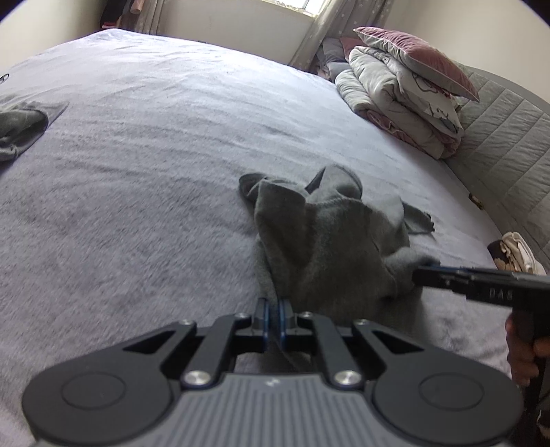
What distance separates the surface at 200,364 from the surface at 287,249? Use centimeters. -> 12.8
What distance separates the surface at 477,343 from the surface at 418,218? Use centimeters. -> 24.9
What distance separates the surface at 215,332 from the surface at 126,122? Use centimeters. -> 37.6
Can you tell how far the surface at 215,332 is from the camera? Use centimeters. -> 8.8
farther from camera: the surface at 126,122 or the surface at 200,364? -> surface at 126,122
